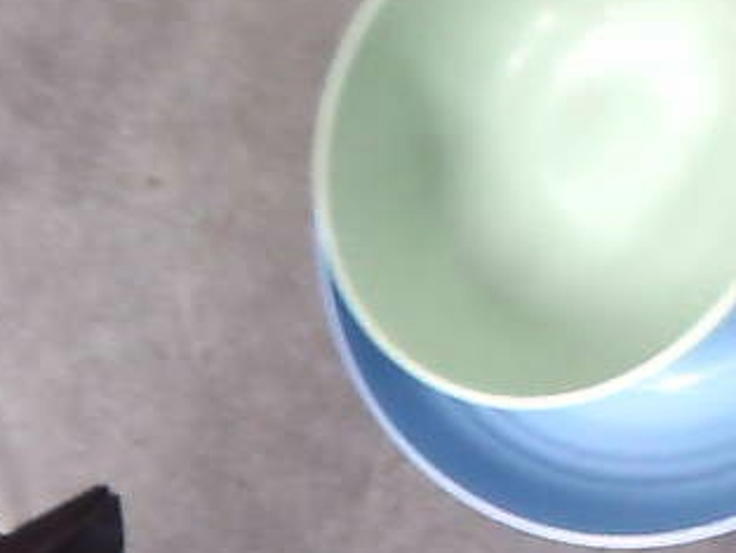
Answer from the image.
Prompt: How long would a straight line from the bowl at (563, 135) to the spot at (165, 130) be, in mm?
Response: approx 173 mm

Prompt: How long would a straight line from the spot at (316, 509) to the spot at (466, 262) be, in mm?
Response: approx 104 mm

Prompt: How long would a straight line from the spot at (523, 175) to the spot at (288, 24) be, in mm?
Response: approx 119 mm

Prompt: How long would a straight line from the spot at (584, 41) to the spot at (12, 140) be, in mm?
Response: approx 271 mm

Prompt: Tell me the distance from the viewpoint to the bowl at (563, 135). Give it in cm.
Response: 31.3 cm from the camera.

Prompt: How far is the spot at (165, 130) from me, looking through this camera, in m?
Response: Looks like 0.421 m.

